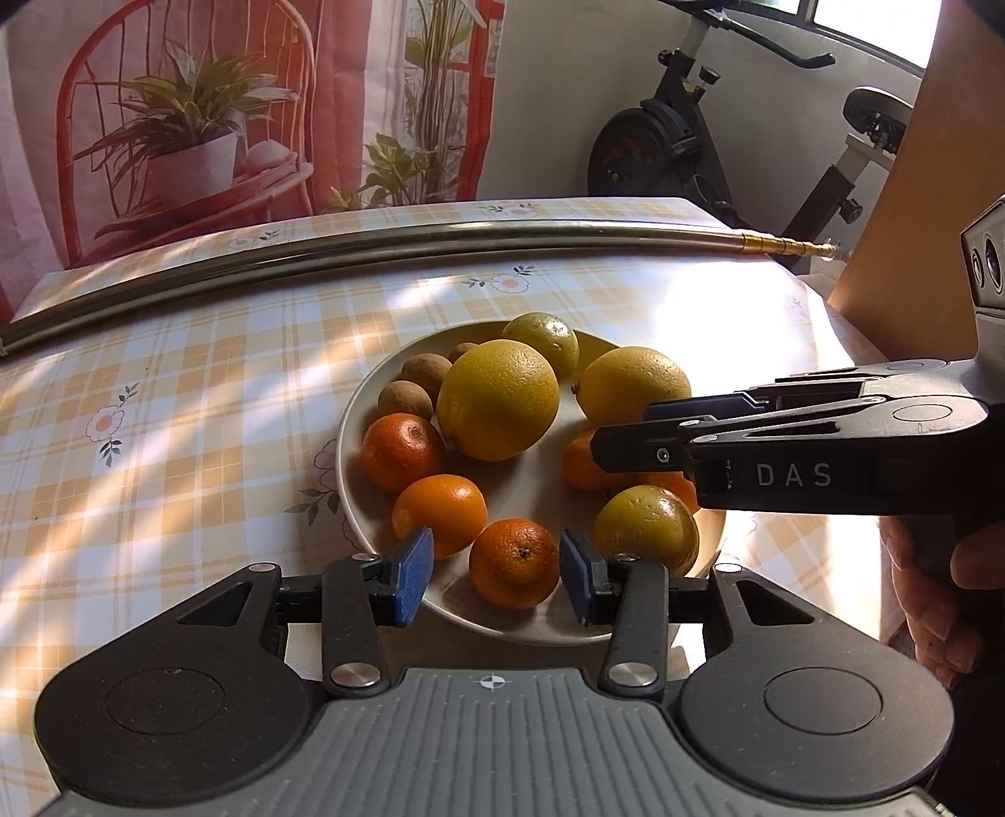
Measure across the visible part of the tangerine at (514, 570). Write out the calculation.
Real size ≈ 3.2 cm
Endpoints: (514, 518), (514, 610)
Apparent size = 610 − 518 = 92 px
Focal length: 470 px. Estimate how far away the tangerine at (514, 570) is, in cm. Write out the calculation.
Distance = focal length × real size ÷ apparent size = 470 × 3.2 ÷ 92 = 16.3 cm
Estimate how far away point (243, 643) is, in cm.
6.2
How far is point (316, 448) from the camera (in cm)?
24.1
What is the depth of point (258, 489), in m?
0.22
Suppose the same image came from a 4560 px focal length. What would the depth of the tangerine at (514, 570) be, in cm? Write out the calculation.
Distance = focal length × real size ÷ apparent size = 4560 × 3.2 ÷ 92 = 158.6 cm
